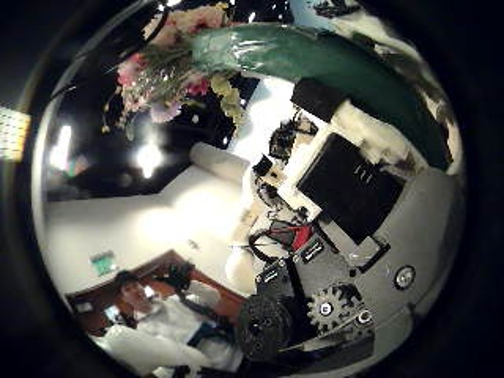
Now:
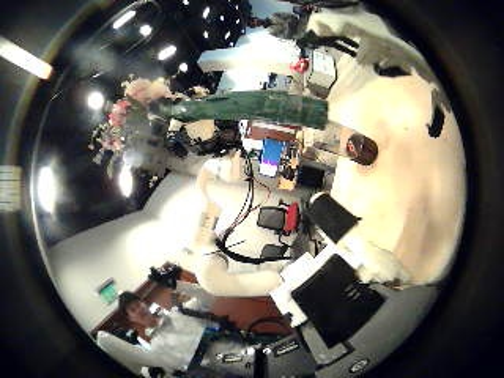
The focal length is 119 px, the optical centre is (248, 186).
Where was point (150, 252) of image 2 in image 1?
[157, 237]
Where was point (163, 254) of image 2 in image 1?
[167, 241]
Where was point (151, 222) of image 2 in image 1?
[165, 209]
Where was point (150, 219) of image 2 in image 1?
[164, 206]
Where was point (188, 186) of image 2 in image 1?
[208, 183]
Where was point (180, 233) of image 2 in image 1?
[191, 226]
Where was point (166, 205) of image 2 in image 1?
[183, 196]
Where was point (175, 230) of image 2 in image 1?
[187, 222]
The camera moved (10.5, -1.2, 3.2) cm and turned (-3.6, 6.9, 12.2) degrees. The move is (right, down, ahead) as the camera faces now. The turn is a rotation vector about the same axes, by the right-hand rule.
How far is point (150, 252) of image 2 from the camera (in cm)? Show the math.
In image 1: (157, 237)
Lens distortion: too large to triangulate
Estimated depth: about 131.8 cm
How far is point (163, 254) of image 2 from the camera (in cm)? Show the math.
In image 1: (167, 241)
Lens distortion: too large to triangulate
Estimated depth: about 138.0 cm
